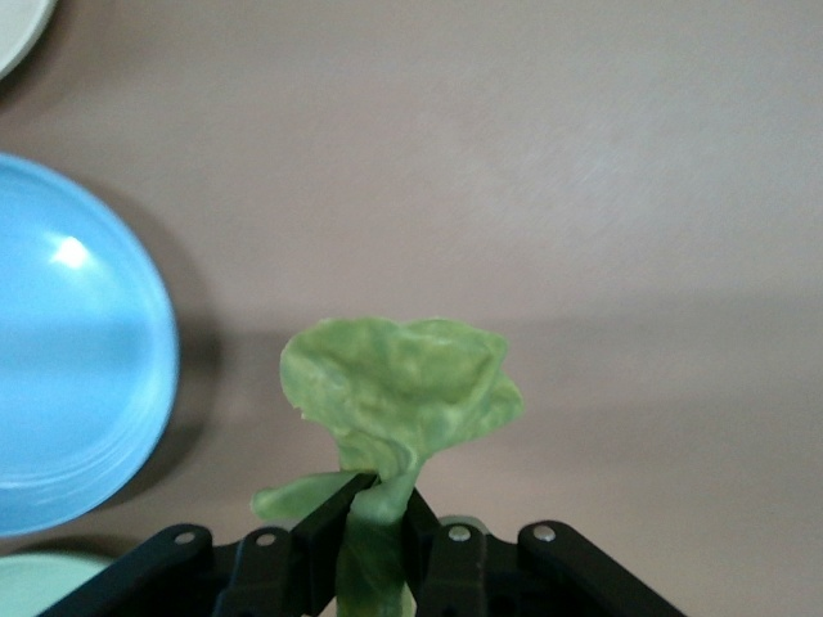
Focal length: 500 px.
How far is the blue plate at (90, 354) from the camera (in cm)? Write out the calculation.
True size ≈ 16.7 cm
Edge pixels: (89, 193), (89, 509)
Size in pixels = 509 - 193 = 316 px
Depth = focal length × true size / size in pixels = 500 × 16.7 / 316 = 26.4 cm
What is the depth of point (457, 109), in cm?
27.4
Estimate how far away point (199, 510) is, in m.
0.298
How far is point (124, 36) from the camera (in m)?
0.261
